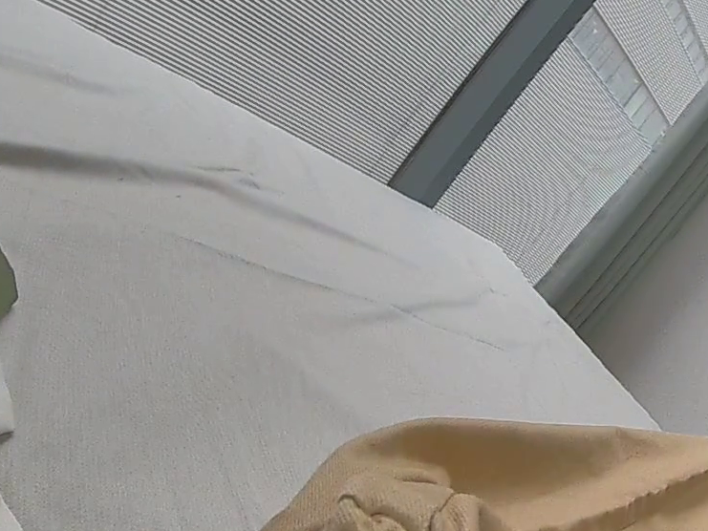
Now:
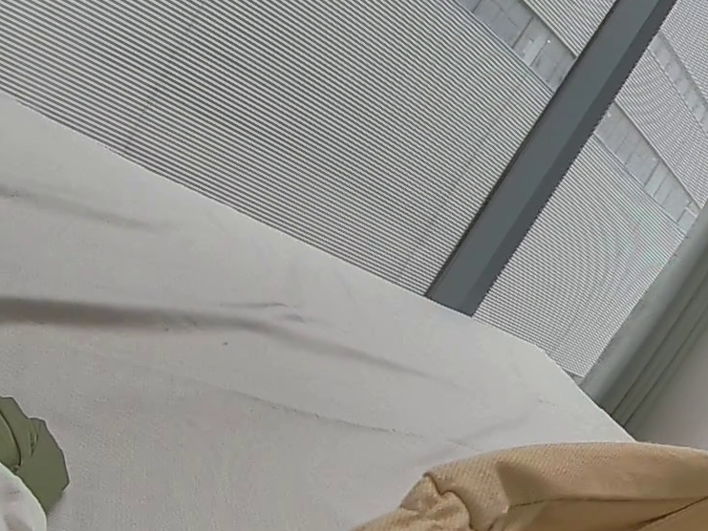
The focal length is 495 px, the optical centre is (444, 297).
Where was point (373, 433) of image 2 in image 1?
[318, 289]
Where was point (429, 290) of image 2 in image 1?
[391, 179]
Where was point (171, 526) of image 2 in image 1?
[113, 343]
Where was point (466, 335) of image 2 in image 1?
[424, 224]
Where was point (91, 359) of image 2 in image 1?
[46, 198]
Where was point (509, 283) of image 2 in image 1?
[472, 176]
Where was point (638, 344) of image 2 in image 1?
[596, 252]
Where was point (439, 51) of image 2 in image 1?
out of view
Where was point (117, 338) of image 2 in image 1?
[72, 182]
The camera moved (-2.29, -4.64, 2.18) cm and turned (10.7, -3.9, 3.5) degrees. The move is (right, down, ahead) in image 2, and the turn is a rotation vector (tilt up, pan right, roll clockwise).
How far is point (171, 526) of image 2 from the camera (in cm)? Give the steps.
Match in image 1: (113, 343)
Lens distortion: too large to triangulate
Estimated depth ≈ 27.1 cm
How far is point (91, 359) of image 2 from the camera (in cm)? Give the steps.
Match in image 1: (46, 198)
Lens distortion: too large to triangulate
Estimated depth ≈ 34.5 cm
